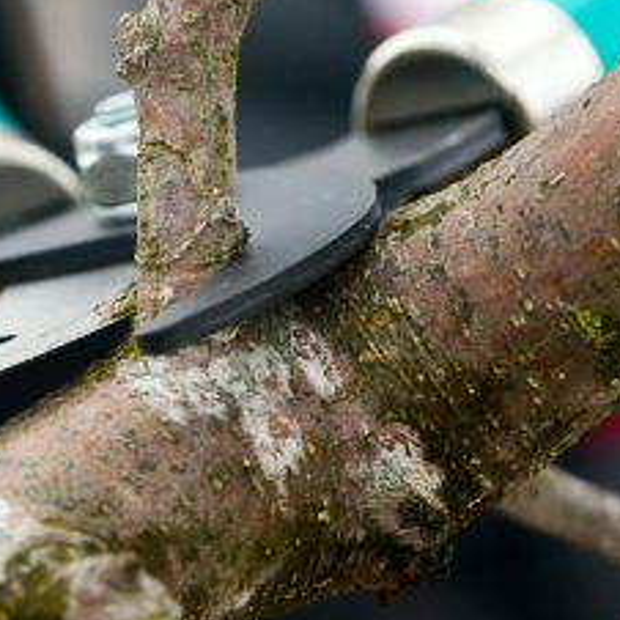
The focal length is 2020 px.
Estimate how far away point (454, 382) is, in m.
0.27
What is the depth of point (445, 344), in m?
0.27
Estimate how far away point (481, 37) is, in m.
0.33
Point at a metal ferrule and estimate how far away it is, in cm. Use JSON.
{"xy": [481, 64], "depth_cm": 33.2}
